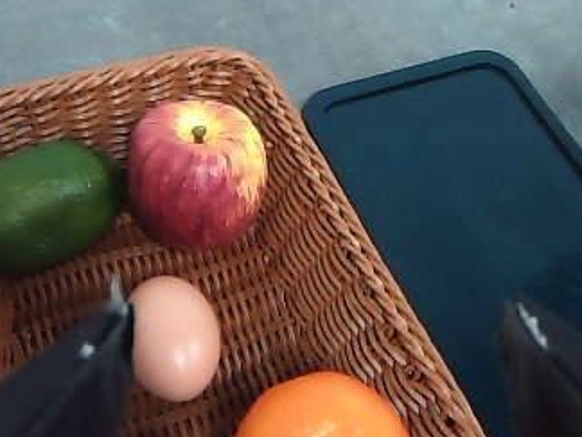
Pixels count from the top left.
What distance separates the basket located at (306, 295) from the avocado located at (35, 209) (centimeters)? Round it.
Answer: 14 cm
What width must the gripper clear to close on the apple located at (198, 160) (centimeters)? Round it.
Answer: 7 cm
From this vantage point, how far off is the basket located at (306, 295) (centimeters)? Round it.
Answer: 42 cm
